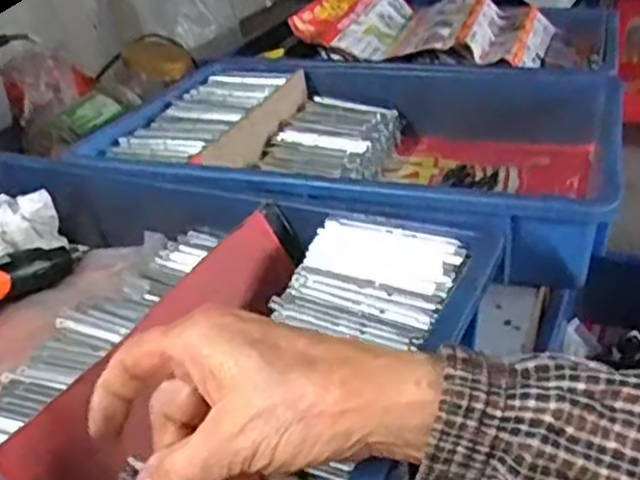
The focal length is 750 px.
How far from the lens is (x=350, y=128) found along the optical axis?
0.715m

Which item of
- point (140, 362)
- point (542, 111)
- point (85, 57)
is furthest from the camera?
point (85, 57)

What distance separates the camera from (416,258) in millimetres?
465

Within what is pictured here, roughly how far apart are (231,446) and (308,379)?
38 mm

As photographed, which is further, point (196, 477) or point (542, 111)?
point (542, 111)

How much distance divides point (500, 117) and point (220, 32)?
444 millimetres

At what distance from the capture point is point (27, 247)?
580mm

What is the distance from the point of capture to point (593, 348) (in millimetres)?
647

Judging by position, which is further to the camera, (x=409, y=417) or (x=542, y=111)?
(x=542, y=111)

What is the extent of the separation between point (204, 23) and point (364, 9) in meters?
0.222

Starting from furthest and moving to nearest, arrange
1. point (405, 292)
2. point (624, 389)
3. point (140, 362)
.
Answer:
point (405, 292) > point (140, 362) > point (624, 389)

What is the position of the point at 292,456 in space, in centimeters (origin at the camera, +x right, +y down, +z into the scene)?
(-1.0, 7.8, 27.2)

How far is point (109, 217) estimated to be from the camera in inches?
23.04

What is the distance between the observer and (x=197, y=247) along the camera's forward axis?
0.543 meters

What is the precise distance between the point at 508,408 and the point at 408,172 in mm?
473

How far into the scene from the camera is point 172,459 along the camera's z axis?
11.19 inches

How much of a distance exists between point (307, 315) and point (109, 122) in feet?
1.199

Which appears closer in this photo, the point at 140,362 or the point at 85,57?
the point at 140,362

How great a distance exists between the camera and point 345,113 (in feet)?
2.466

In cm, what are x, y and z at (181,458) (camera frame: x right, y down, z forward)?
(-5.2, 8.2, 28.3)

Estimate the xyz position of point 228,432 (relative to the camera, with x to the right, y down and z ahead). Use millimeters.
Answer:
(-34, 71, 278)

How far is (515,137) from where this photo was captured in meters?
0.766

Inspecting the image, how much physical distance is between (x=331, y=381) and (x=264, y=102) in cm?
48.6
